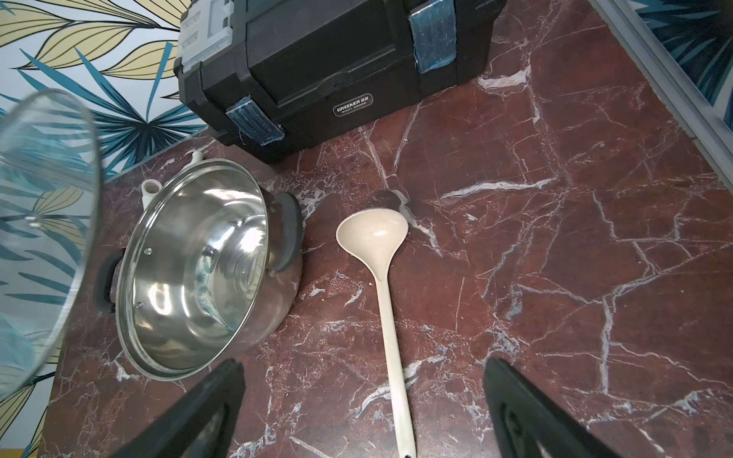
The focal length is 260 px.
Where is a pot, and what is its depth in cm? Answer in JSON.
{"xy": [212, 258], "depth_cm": 45.3}
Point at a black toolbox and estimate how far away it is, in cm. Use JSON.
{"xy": [288, 70], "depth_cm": 31.2}
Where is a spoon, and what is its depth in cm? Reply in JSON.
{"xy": [370, 234], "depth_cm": 33.4}
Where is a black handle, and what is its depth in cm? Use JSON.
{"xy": [103, 285], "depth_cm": 36.6}
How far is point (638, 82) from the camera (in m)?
0.300
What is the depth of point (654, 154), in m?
0.276
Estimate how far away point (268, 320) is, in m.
0.315
